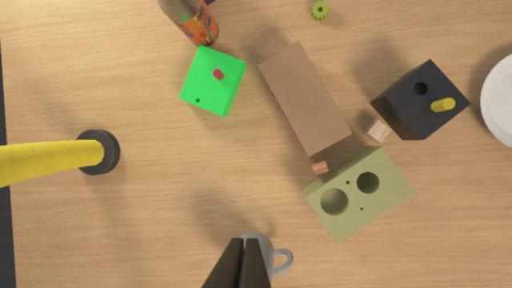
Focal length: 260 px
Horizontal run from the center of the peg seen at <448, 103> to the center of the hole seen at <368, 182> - 5.7 inches
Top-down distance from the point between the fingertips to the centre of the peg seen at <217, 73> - 7.5 inches
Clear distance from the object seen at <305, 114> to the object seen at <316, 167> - 0.5 inches
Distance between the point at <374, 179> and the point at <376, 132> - 3.0 inches
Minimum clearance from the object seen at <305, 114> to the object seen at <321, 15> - 2.5 inches
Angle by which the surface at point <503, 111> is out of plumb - 90 degrees
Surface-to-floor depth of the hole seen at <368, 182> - 1.8 inches
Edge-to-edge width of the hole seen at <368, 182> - 1.3 inches
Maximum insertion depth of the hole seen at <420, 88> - 0.5 inches
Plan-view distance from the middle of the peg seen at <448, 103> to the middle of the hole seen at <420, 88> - 1.3 inches
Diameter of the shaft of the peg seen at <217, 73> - 0.6 inches
